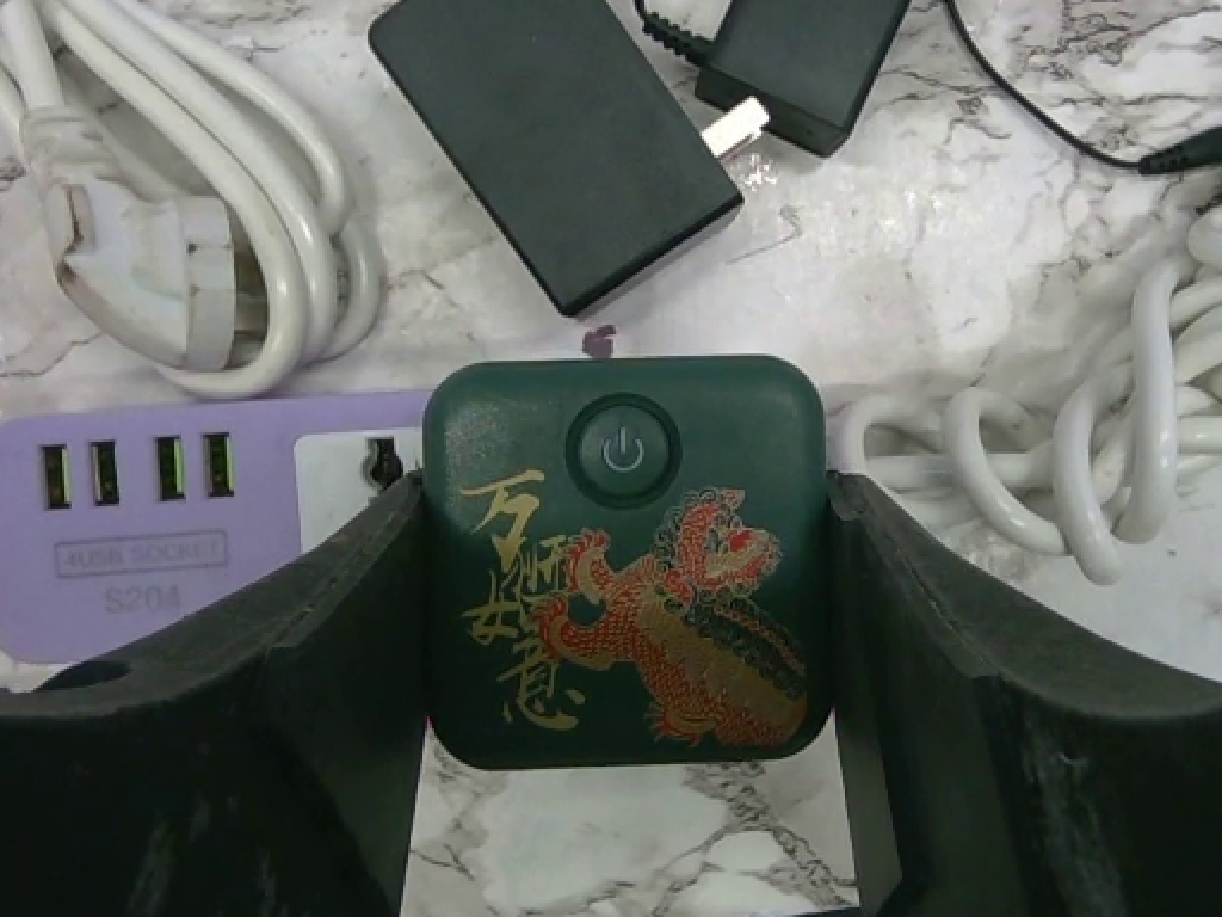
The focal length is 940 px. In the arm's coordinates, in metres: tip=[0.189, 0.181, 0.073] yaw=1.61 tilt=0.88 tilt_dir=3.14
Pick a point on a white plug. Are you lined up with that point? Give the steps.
White plug: pixel (149, 266)
Where the gripper would land if it went straight down: (653, 501)
Gap right in the image ≈ -0.094 m
Gap up in the image ≈ 0.042 m
Image right, in the arm's axes = (cos(yaw), sin(yaw)) = (cos(1.61), sin(1.61)) = (-0.039, 0.999)
Image up, in the arm's axes = (-sin(yaw), cos(yaw)) = (-0.999, -0.039)
Move = gap right * image right + gap up * image up = -0.094 * (-0.039, 0.999) + 0.042 * (-0.999, -0.039) = (-0.038, -0.096) m
Goal = tip + move = (0.189, 0.181) + (-0.038, -0.096) = (0.151, 0.085) m
Length of the move = sqrt((-0.038)^2 + (-0.096)^2) = 0.103 m
Lined up (within 0.02 m)? 0.103 >= 0.02, so no
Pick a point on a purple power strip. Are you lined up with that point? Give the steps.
Purple power strip: pixel (87, 576)
Where the gripper would land if it went straight down: (653, 501)
Gap right in the image ≈ -0.111 m
Gap up in the image ≈ -0.018 m
Image right, in the arm's axes = (cos(yaw), sin(yaw)) = (cos(1.61), sin(1.61)) = (-0.039, 0.999)
Image up, in the arm's axes = (-sin(yaw), cos(yaw)) = (-0.999, -0.039)
Move = gap right * image right + gap up * image up = -0.111 * (-0.039, 0.999) + (-0.018) * (-0.999, -0.039) = (0.022, -0.110) m
Goal = tip + move = (0.189, 0.181) + (0.022, -0.110) = (0.211, 0.071) m
Length of the move = sqrt(0.022^2 + (-0.110)^2) = 0.112 m
Lined up (within 0.02 m)? 0.112 >= 0.02, so no
